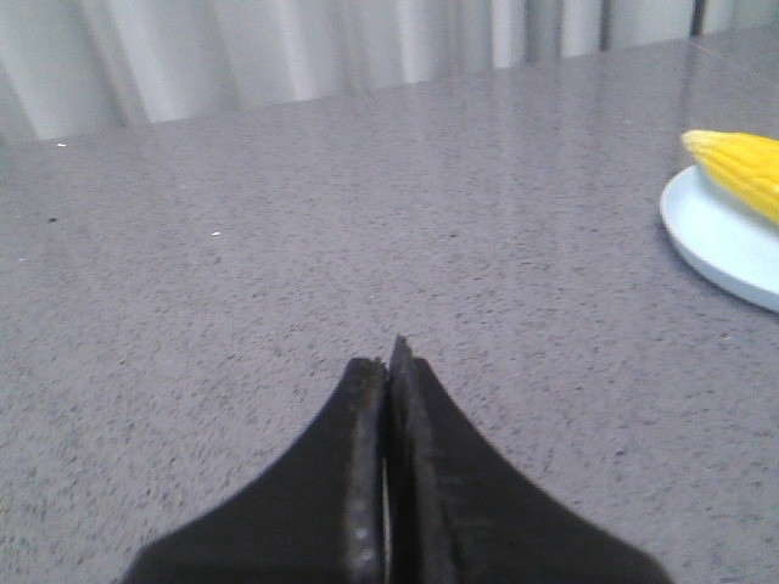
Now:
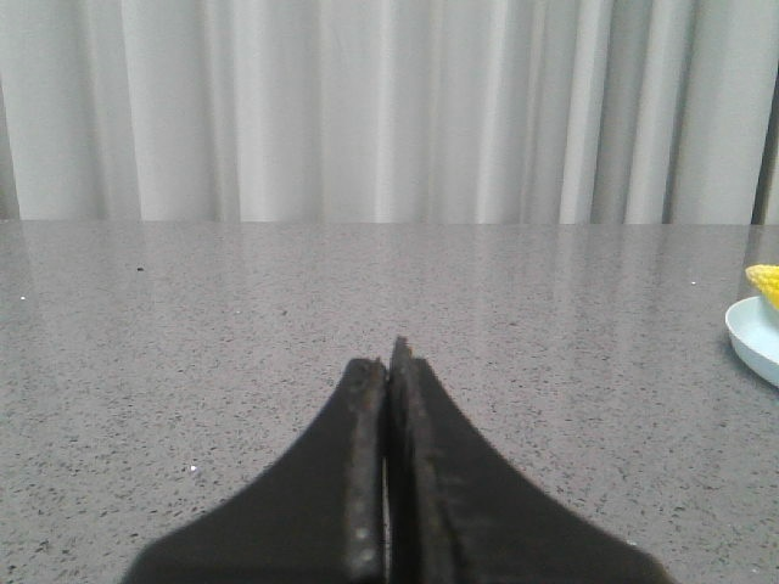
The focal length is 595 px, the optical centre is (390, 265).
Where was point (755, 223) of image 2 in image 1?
[694, 33]
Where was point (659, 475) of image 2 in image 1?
[600, 414]
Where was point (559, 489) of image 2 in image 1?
[509, 451]
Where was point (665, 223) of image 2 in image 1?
[602, 50]
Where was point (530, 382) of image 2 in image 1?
[474, 315]
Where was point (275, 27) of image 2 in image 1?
out of view
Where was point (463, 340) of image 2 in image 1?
[405, 267]
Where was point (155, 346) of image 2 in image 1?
[88, 333]
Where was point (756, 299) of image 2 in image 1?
[692, 170]
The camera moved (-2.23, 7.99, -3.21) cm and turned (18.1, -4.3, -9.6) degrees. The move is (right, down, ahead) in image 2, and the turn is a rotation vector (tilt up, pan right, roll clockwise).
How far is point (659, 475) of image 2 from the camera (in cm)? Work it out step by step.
Same point in image 1: (600, 414)
Lens distortion: small
With the camera's turn undone = (600, 414) rotated by (-18.1, 4.3, 9.6) degrees = (639, 694)
Parallax in y = 694 − 475 = 219 px
Pixels from centre = 694 − 265 = 429 px
Depth = (focal length × move down − pixels from centre × move ahead) / parallax = (595 × 7.99 − 429 × (-3.21)) / 219 = (4754.05 − (-1377.09)) / 219 = 6131.14 / 219 = 28.0 cm
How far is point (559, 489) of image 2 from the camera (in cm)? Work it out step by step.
Same point in image 1: (509, 451)
Lens distortion: small
With the camera's turn undone = (509, 451) rotated by (-18.1, 4.3, 9.6) degrees = (525, 721)
Parallax in y = 721 − 489 = 232 px
Pixels from centre = 721 − 265 = 456 px
Depth = (focal length × move down − pixels from centre × move ahead) / parallax = (595 × 7.99 − 456 × (-3.21)) / 232 = (4754.05 − (-1463.76)) / 232 = 6217.81 / 232 = 26.8 cm
